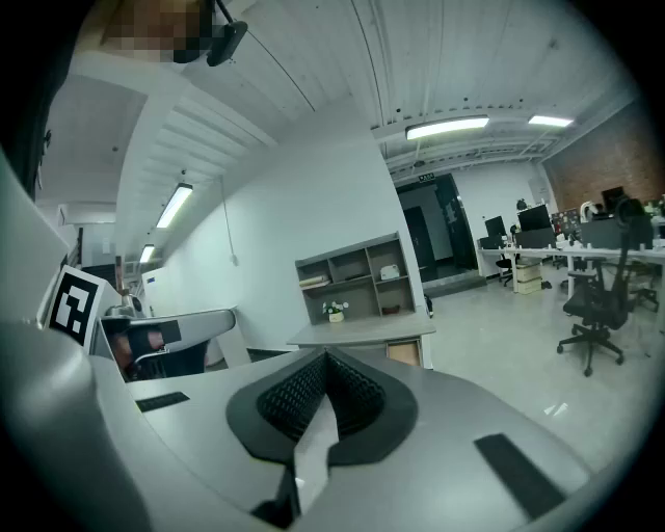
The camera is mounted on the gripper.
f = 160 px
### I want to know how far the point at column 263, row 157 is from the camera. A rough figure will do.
5 ft.

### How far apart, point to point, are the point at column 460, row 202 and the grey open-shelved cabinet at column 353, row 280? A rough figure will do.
11 ft.

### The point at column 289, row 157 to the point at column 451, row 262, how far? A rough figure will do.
14 ft.

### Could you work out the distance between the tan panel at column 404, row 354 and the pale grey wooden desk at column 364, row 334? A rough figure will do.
1 ft.

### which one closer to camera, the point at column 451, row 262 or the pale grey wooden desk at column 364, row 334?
The pale grey wooden desk at column 364, row 334.

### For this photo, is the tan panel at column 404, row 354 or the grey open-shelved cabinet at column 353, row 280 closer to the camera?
The tan panel.

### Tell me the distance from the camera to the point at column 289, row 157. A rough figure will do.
4 ft.

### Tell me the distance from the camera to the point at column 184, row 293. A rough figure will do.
8 ft.

